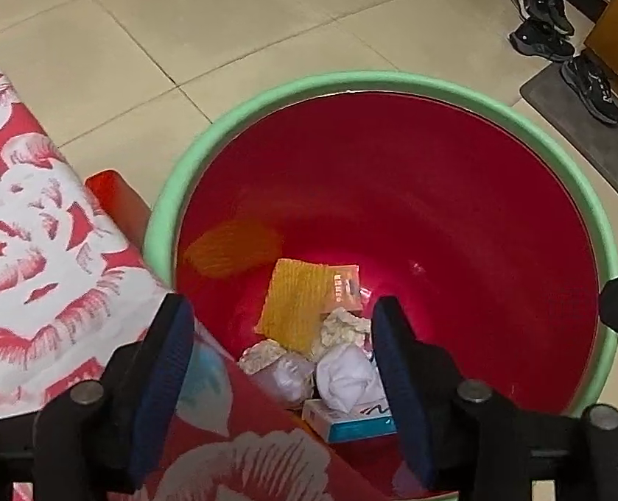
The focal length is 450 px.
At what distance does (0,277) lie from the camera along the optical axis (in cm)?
13.4

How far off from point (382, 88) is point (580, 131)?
115.6cm

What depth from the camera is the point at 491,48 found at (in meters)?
1.224

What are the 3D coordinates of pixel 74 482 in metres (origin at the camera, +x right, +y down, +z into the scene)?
(-0.035, 0.037, 0.057)

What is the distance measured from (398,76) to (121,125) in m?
0.750

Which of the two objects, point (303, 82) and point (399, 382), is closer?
point (399, 382)

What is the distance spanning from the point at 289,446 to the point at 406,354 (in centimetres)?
5.8

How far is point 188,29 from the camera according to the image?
100.9 cm

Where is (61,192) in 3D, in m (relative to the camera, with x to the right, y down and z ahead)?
(-0.094, -0.020, 0.153)

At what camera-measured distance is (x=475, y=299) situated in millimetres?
351

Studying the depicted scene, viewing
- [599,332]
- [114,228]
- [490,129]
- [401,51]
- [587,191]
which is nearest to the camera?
[114,228]

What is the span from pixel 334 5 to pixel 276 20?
206 mm

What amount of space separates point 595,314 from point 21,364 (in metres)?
0.265

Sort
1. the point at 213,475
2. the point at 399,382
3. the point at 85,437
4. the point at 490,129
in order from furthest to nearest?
the point at 490,129 > the point at 213,475 > the point at 399,382 > the point at 85,437

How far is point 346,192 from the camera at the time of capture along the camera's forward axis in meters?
0.337

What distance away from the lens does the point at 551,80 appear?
1199 mm

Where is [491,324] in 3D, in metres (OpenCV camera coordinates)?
(0.141, 0.060, 0.330)

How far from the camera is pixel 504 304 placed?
31.2 centimetres

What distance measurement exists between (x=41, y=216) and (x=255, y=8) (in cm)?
114.3

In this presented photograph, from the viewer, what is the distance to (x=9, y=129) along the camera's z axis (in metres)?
0.161

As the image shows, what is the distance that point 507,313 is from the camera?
30.9 cm

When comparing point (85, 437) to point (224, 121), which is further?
point (224, 121)

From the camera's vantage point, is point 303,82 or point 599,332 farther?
point 303,82
